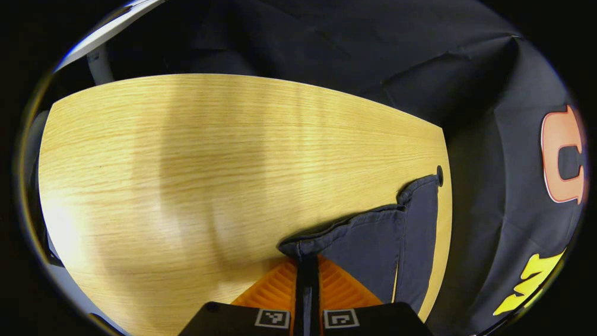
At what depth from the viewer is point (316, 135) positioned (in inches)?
6.96

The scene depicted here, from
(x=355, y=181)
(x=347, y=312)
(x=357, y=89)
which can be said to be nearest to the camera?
(x=347, y=312)

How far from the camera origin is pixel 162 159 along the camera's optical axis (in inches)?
4.11

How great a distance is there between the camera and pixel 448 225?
16.80 inches

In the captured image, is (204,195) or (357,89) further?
(357,89)

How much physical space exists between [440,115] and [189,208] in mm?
710

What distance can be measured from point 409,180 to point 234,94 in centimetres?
28.1

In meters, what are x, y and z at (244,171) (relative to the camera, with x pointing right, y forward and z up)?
(-0.040, 0.137, -0.002)

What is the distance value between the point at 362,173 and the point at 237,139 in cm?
14.1

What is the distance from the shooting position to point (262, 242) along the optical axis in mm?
136

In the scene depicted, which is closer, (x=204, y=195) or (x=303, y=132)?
(x=204, y=195)

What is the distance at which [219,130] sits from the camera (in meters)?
0.130

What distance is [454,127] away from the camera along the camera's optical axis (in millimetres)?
445

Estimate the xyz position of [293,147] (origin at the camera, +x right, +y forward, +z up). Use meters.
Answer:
(-0.004, 0.162, 0.020)

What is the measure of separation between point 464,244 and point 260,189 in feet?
2.258

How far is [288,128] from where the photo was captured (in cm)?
16.2

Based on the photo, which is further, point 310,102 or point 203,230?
point 310,102

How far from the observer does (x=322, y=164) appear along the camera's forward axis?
0.177 m

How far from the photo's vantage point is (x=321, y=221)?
169 millimetres

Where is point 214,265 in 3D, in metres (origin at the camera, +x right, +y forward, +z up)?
(-0.063, 0.112, -0.078)

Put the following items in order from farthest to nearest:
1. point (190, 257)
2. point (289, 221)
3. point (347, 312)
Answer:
point (289, 221) → point (190, 257) → point (347, 312)

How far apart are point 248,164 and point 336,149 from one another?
9.3 cm

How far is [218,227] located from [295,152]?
9.3 centimetres
